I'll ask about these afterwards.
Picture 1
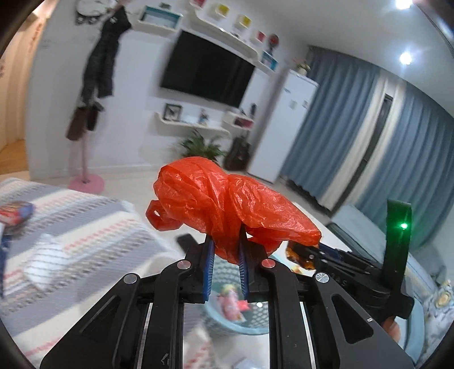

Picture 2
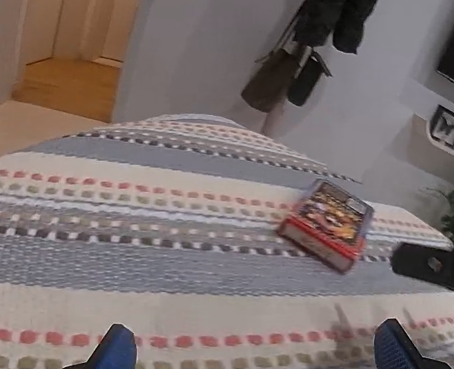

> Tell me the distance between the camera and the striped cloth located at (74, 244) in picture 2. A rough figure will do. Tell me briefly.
Looks like 0.2 m.
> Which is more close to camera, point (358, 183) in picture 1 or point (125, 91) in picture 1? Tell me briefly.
Should be point (125, 91) in picture 1.
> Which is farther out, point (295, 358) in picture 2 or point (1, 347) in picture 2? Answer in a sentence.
Point (295, 358) in picture 2 is the more distant one.
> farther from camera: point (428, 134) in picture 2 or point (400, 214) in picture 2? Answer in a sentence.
Point (428, 134) in picture 2 is the more distant one.
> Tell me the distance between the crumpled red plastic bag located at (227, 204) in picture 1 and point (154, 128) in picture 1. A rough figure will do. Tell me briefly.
About 1.8 m, straight-line.
